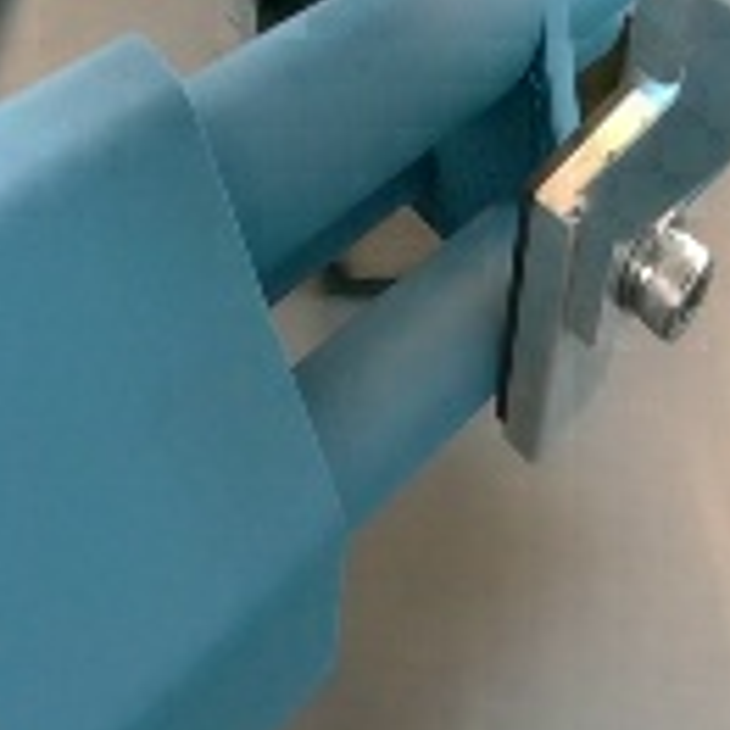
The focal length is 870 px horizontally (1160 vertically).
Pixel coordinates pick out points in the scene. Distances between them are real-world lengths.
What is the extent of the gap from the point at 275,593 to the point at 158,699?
1.7 centimetres

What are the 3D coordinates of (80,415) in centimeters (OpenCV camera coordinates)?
(-3.1, 0.4, 9.4)

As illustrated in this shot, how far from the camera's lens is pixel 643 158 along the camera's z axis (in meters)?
0.12

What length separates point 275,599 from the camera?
106 mm

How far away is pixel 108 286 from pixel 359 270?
0.617 feet

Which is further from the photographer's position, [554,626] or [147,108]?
[554,626]

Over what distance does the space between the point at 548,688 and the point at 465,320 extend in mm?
104

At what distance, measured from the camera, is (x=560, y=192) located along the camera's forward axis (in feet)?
0.39

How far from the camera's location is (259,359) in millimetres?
104

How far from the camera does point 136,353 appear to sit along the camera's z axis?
0.10 meters

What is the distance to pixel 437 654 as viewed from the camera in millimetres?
219

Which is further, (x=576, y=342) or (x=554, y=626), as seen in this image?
(x=554, y=626)

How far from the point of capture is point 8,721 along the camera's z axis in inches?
3.51

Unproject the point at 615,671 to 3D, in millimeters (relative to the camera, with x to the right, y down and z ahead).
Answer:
(64, 58, 216)

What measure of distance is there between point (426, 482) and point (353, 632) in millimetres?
42

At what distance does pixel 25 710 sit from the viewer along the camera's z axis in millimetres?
90

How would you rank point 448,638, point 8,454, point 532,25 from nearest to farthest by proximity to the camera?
1. point 8,454
2. point 532,25
3. point 448,638

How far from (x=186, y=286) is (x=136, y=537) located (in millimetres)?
22

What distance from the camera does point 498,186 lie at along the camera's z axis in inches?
6.15

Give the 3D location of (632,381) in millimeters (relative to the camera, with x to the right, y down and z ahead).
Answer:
(82, 4, 265)

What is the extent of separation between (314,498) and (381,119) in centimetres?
4.2

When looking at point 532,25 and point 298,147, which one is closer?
point 298,147

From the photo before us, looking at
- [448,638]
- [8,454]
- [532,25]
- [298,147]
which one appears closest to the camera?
[8,454]
